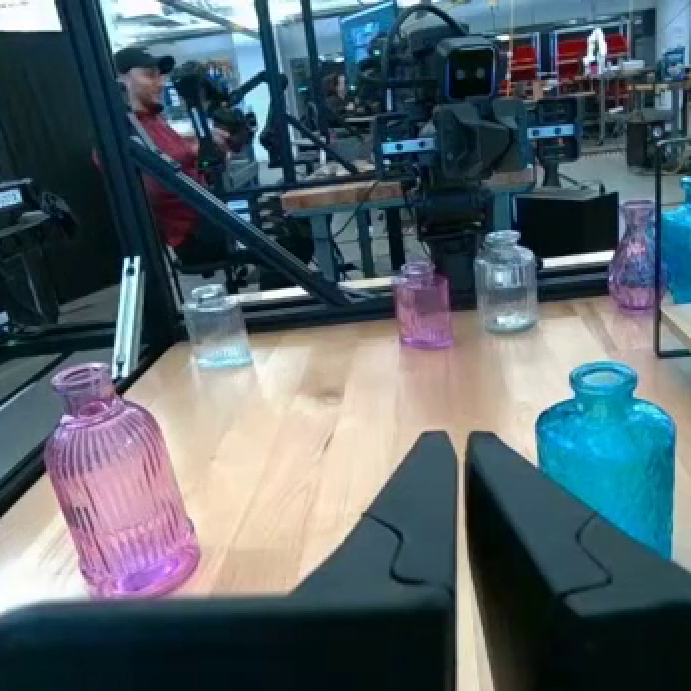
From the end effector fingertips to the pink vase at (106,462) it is 26.8 centimetres.
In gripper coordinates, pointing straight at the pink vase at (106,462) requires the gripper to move down.
